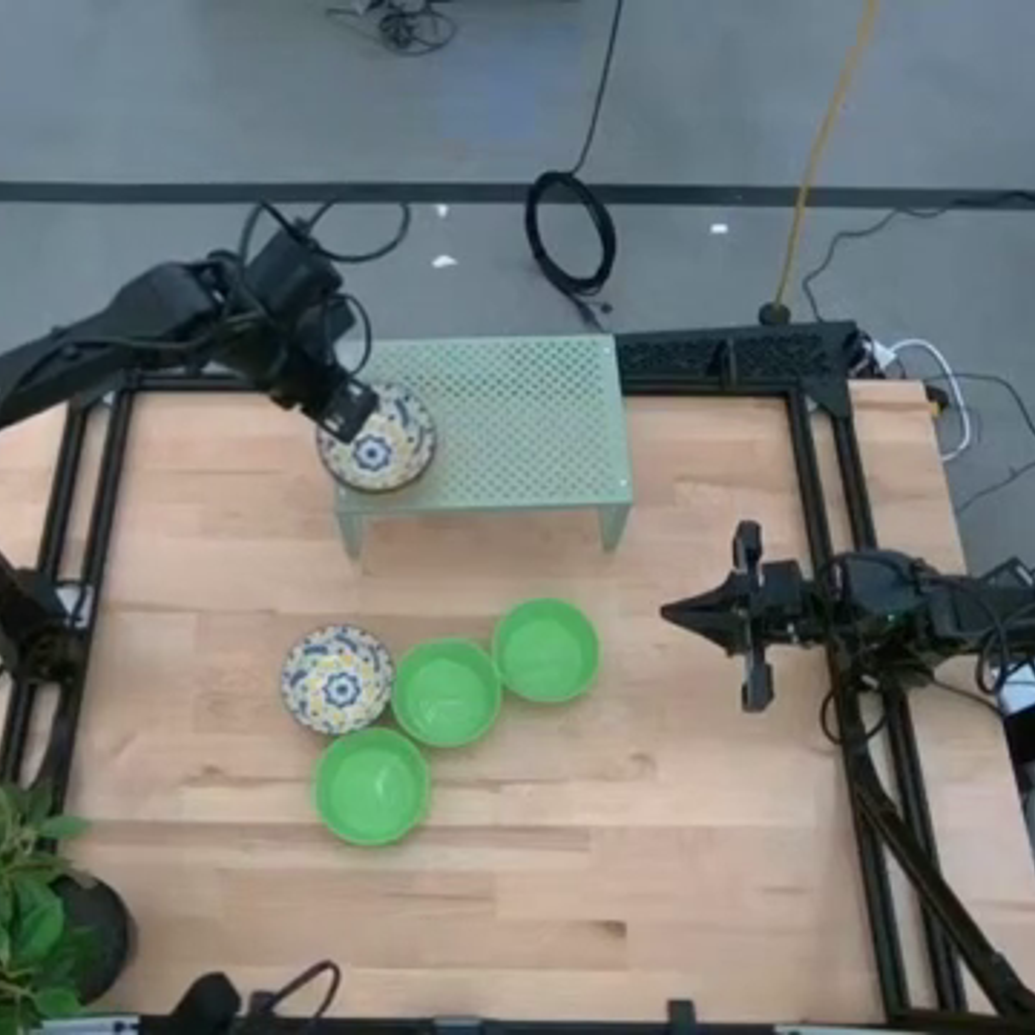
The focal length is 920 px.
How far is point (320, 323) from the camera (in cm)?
84.1
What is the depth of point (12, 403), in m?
0.679
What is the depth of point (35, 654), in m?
0.932
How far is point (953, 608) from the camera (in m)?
0.839
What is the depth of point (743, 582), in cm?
88.0
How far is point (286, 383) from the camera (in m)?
0.848
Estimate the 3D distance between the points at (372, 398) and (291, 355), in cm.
8.2
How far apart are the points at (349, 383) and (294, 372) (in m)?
0.051
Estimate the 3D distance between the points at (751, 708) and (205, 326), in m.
0.587
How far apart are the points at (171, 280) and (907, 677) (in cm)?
78.0
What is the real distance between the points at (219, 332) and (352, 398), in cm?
14.9
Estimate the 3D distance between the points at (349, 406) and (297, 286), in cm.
12.2
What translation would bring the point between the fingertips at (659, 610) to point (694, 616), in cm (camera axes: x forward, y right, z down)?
-1.7, 2.9, 0.4
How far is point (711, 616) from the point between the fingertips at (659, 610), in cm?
5.0
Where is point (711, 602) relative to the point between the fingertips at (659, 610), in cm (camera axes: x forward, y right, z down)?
-1.6, 4.6, -1.0
